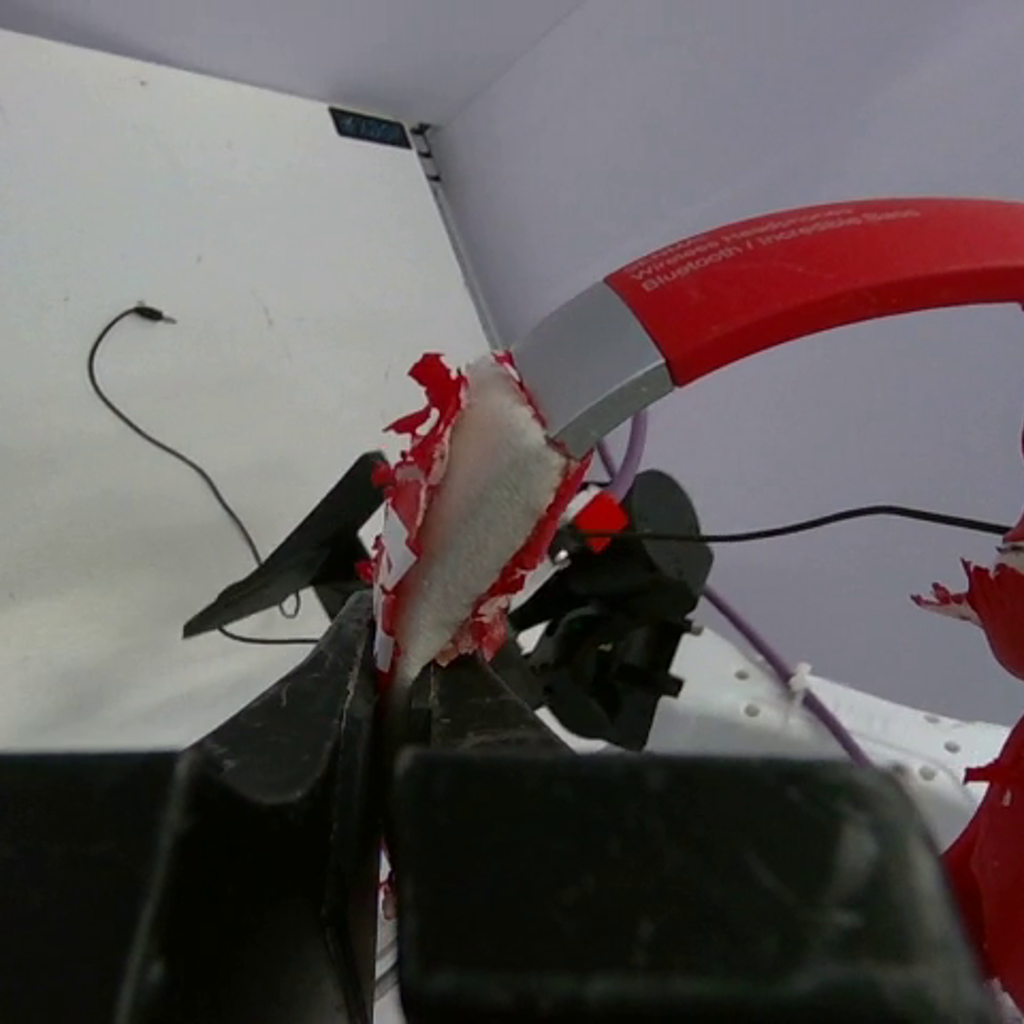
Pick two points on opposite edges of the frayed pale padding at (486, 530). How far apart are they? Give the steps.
Actual span ≈ 1.2 cm
Edge pixels: (427, 512), (526, 543)
Span in the image = √((526 − 427)² + (543 − 512)²) = 104 px
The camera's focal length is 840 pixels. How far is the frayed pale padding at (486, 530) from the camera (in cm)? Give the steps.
Distance from the camera = focal length × actual span / span in the image = 840 × 1.2 / 104 = 9.7 cm
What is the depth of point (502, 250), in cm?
93.9
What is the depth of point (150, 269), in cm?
62.9
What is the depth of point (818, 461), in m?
0.770
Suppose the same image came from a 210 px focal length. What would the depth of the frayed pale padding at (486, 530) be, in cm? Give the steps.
Distance from the camera = focal length × actual span / span in the image = 210 × 1.2 / 104 = 2.4 cm
